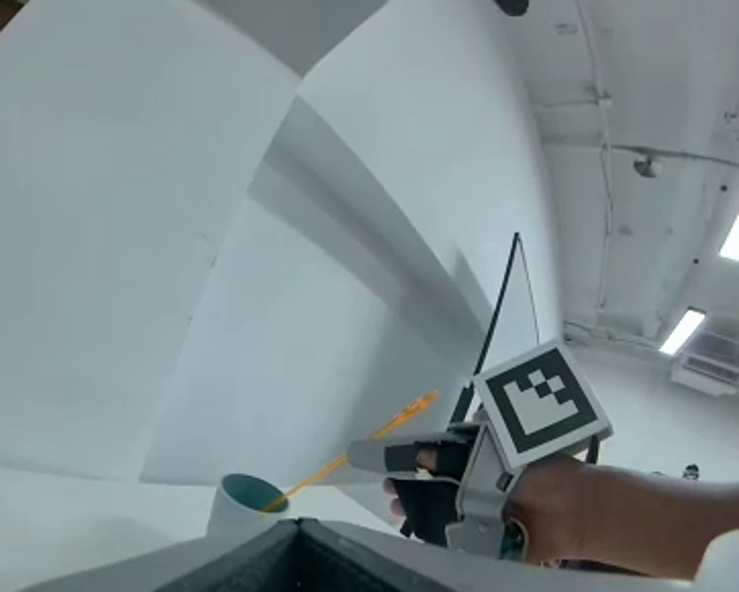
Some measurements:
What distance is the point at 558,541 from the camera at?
14.8 centimeters
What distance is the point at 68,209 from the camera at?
25.6 centimeters
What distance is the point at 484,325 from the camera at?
142.5 centimeters
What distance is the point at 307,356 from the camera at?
80.4 centimeters
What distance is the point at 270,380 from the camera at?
71.4 centimeters
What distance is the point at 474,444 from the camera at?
18.9 centimeters
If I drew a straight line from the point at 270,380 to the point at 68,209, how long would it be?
57.2 centimeters
